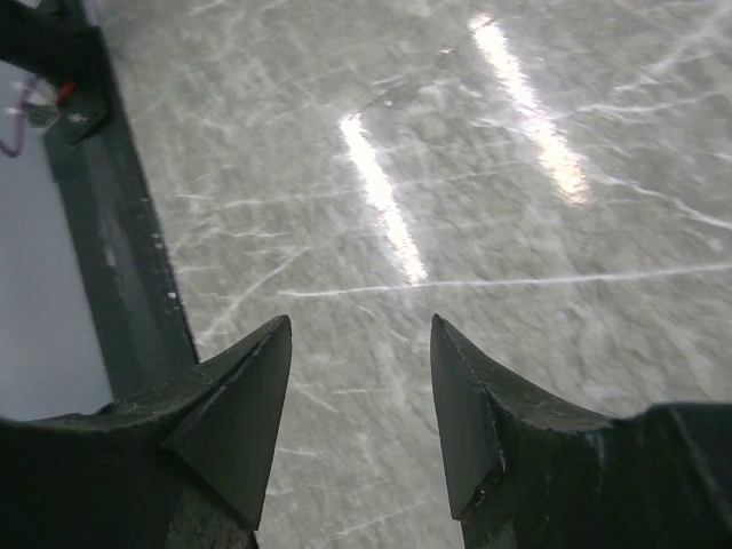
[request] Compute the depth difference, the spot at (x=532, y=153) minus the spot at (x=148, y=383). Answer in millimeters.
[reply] -137
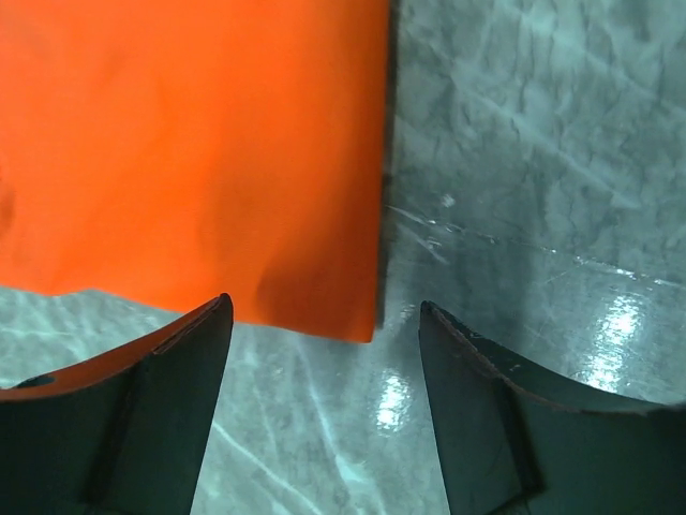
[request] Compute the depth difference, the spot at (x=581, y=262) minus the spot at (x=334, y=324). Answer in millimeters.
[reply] -32
